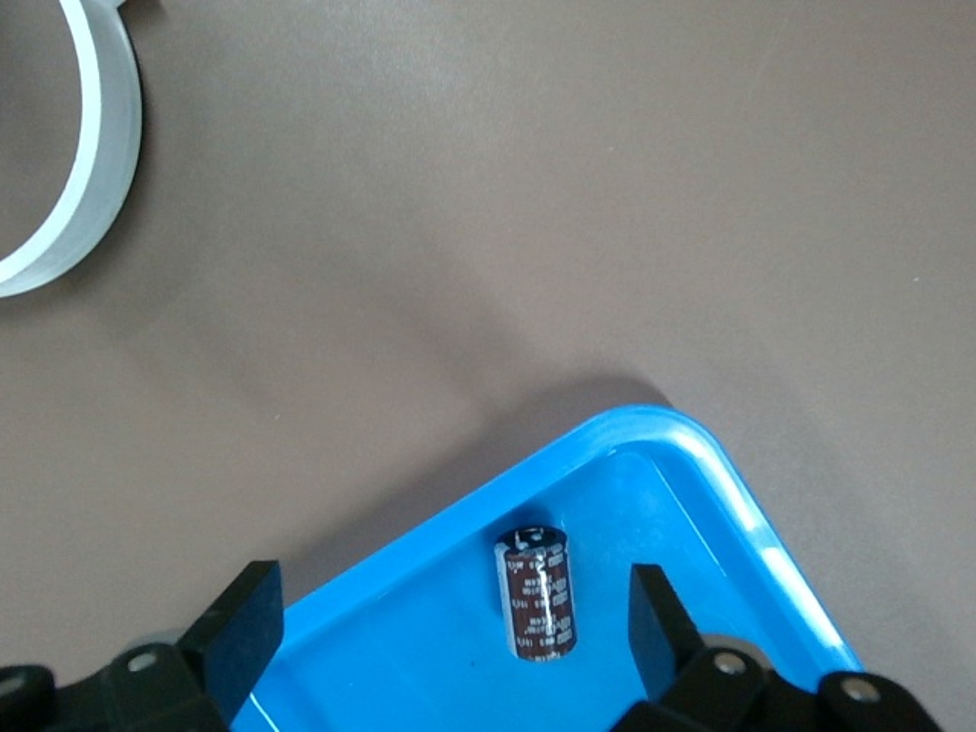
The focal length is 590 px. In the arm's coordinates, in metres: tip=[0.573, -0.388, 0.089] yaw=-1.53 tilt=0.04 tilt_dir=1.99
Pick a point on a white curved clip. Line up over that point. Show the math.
White curved clip: at (83, 214)
Spot straight below the gripper: (472, 518)
Error right in the picture ≈ -0.153 m
Error up in the picture ≈ 0.119 m
Picture right, in the arm's axes = (cos(yaw), sin(yaw)) = (cos(-1.53), sin(-1.53)) = (0.041, -0.999)
Picture up, in the arm's axes = (-sin(yaw), cos(yaw)) = (0.999, 0.041)
Move = error right · picture right + error up · picture up = -0.153 · (0.041, -0.999) + 0.119 · (0.999, 0.041) = (0.113, 0.158) m
Goal = tip + move = (0.573, -0.388) + (0.113, 0.158) = (0.686, -0.230) m
Distance to move = √(0.113² + 0.158²) = 0.194 m
Already lined up (within 0.02 m)? 0.194 ≥ 0.02, so no
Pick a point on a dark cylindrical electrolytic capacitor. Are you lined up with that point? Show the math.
Dark cylindrical electrolytic capacitor: at (529, 555)
Spot straight below the gripper: (472, 518)
Error right in the picture ≈ 0.021 m
Error up in the picture ≈ -0.016 m
Picture right, in the arm's axes = (cos(yaw), sin(yaw)) = (cos(-1.53), sin(-1.53)) = (0.041, -0.999)
Picture up, in the arm's axes = (-sin(yaw), cos(yaw)) = (0.999, 0.041)
Move = error right · picture right + error up · picture up = 0.021 · (0.041, -0.999) + (-0.016) · (0.999, 0.041) = (-0.015, -0.022) m
Goal = tip + move = (0.573, -0.388) + (-0.015, -0.022) = (0.558, -0.410) m
Distance to move = √((-0.015)² + (-0.022)²) = 0.027 m
Lined up (within 0.02 m)? 0.027 ≥ 0.02, so no
